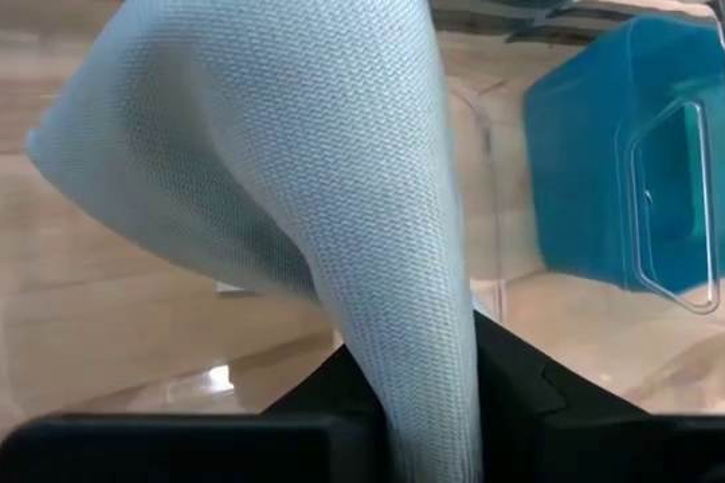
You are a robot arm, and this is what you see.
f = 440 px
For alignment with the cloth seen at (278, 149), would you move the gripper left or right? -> Left.
